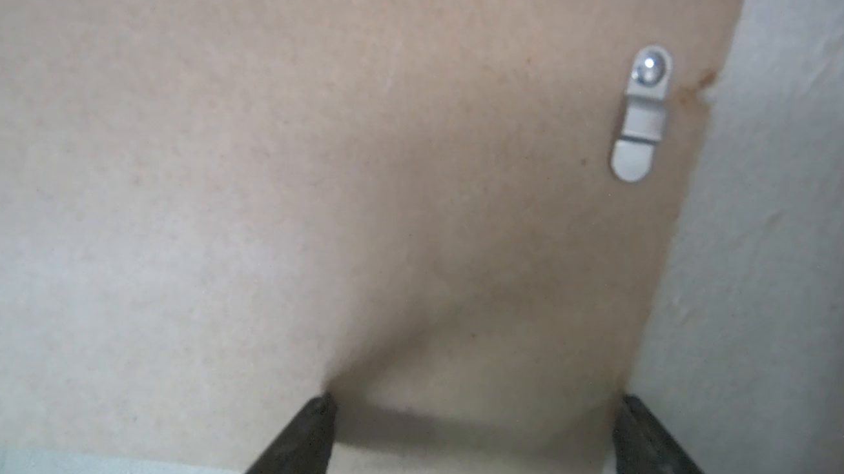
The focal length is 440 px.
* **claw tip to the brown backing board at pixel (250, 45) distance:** 8.6cm
